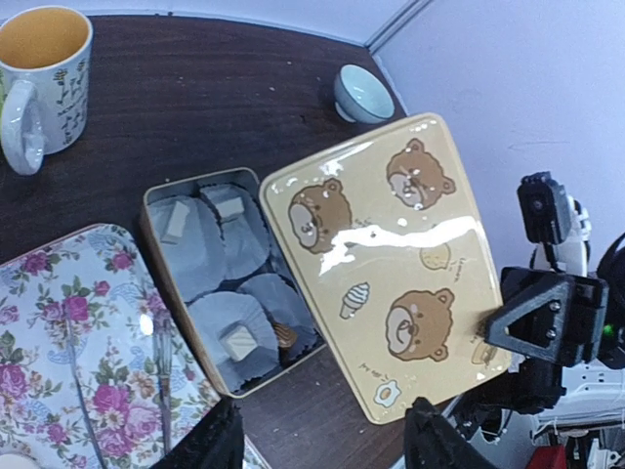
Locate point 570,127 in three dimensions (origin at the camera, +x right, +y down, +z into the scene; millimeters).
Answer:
(459, -214, 458)

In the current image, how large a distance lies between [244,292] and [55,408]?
0.21 meters

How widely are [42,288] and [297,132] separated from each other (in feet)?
1.20

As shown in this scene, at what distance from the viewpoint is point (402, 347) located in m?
0.20

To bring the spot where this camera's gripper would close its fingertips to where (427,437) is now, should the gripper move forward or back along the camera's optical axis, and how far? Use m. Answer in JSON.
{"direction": "back", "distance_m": 0.019}

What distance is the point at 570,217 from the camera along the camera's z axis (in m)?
0.20

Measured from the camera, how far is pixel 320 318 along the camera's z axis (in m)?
0.19

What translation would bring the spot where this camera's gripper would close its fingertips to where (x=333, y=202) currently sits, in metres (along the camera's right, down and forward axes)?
(0.006, -0.075, 0.084)

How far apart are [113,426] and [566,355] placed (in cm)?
35.9

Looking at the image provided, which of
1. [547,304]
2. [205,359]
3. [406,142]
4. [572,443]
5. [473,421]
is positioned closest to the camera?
[406,142]

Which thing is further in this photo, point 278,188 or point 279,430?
point 279,430

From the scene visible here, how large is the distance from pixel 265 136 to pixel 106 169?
204mm

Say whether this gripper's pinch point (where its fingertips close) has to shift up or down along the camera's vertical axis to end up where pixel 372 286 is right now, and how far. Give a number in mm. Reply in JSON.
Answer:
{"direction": "up", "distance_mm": 28}

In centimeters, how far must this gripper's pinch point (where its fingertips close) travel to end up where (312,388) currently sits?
25.7

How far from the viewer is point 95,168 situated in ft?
0.88

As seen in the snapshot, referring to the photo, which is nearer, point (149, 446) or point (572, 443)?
point (149, 446)

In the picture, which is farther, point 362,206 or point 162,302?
point 162,302

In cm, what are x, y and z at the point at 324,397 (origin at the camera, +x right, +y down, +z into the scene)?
(0.4, 16.7, 33.3)

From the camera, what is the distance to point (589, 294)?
0.19 meters

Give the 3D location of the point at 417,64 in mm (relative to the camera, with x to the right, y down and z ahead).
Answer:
(222, -410, 657)

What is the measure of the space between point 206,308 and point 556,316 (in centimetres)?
29.0

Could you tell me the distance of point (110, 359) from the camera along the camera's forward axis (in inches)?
8.82

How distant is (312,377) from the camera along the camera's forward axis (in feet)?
1.09

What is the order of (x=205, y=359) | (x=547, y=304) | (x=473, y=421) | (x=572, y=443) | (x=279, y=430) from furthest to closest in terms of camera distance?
(x=572, y=443) > (x=473, y=421) > (x=279, y=430) > (x=205, y=359) > (x=547, y=304)

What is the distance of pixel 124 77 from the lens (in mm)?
313

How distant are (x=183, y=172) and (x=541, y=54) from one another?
0.64 meters

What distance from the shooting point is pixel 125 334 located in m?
0.24
